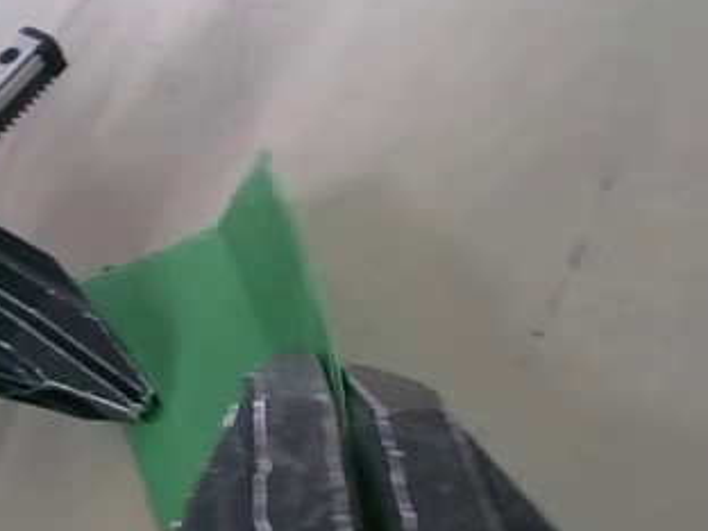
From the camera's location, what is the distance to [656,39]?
13.8 centimetres

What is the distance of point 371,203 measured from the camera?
6.40 inches

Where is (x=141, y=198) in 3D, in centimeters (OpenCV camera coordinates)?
(-5.5, -1.7, 22.5)

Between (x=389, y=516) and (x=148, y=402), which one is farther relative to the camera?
(x=148, y=402)

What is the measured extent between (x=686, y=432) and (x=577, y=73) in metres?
0.06

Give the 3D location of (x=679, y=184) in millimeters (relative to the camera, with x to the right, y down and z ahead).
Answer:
(44, -11, 125)

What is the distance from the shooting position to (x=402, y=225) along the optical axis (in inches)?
6.09

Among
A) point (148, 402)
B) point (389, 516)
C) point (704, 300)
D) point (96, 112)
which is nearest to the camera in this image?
point (389, 516)

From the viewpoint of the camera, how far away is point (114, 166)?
0.798 ft

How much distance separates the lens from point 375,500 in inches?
2.76

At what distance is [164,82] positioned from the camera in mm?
243

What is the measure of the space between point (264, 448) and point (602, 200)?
7.6 cm

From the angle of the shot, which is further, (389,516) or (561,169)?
(561,169)

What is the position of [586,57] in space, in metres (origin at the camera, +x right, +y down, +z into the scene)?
(0.037, -0.033, 0.145)

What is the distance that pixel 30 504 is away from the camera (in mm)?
207

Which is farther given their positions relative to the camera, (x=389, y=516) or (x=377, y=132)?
(x=377, y=132)

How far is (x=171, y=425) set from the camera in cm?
17.3

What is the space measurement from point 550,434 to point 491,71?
68 mm

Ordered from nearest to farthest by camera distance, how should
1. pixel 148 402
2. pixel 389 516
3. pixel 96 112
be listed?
pixel 389 516, pixel 148 402, pixel 96 112

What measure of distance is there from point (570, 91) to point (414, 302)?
0.04 metres

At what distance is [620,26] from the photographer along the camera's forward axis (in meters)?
0.14

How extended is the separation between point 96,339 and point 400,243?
6.1 cm

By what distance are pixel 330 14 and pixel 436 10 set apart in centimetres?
3.4
